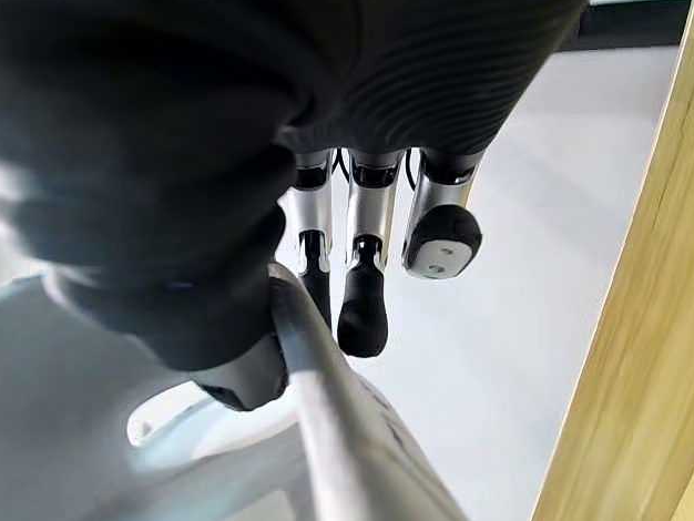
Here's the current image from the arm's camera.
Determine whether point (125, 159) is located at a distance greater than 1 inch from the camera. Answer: yep
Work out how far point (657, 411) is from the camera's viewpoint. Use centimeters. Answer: approx. 20.1 centimeters
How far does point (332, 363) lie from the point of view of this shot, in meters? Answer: approx. 0.069 meters
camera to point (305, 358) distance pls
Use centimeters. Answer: approx. 6.9 centimeters
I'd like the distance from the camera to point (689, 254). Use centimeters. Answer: approx. 19.0 centimeters
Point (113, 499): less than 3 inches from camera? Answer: nope
